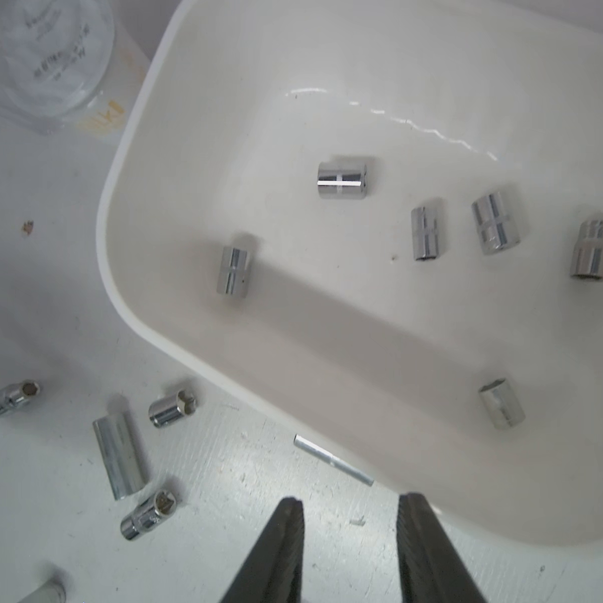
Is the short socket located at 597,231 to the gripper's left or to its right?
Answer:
right
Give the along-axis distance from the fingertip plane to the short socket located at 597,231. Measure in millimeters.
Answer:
103
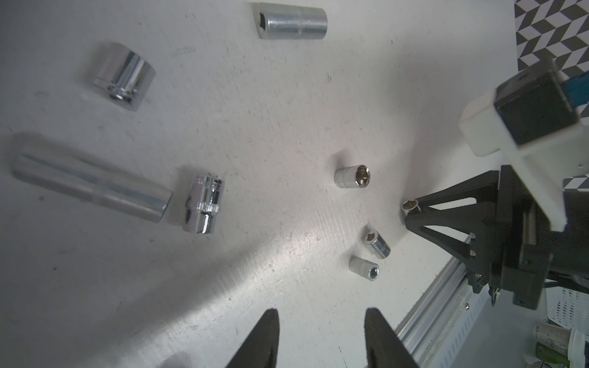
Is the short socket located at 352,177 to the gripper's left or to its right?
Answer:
right
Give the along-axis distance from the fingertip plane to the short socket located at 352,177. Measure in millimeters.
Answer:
78
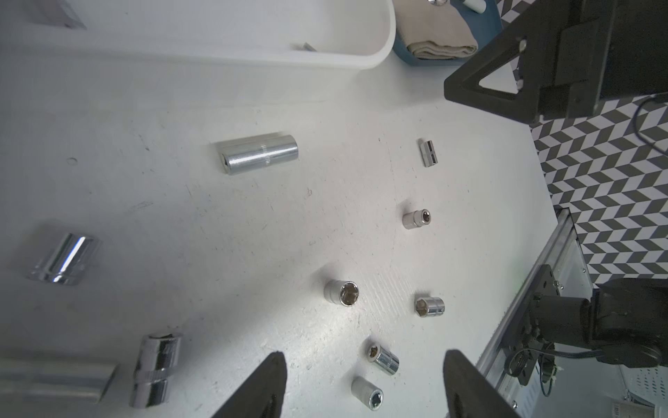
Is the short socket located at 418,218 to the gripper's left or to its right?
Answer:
right
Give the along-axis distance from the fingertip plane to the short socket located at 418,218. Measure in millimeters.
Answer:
138
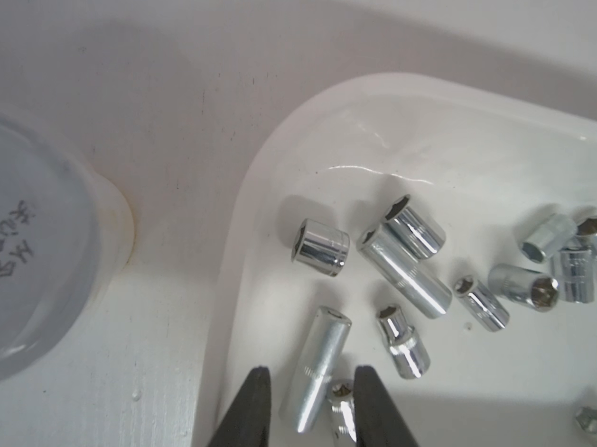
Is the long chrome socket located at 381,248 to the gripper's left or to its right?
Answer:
right
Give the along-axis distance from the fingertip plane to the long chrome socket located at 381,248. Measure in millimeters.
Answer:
63
